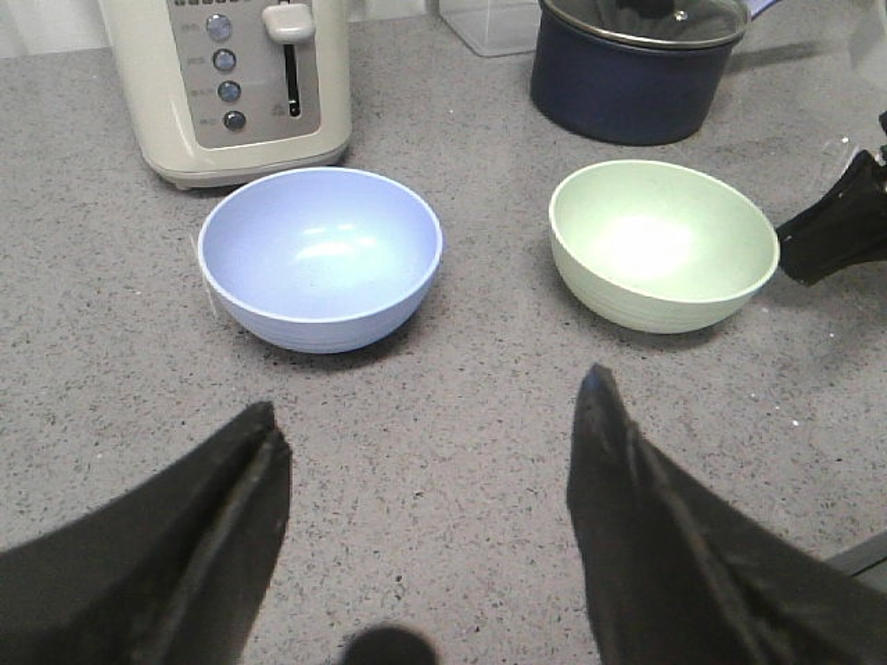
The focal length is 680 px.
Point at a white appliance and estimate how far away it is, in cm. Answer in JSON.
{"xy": [239, 89], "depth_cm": 43.3}
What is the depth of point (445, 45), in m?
0.681
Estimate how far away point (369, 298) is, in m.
0.413
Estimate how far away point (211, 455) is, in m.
0.090
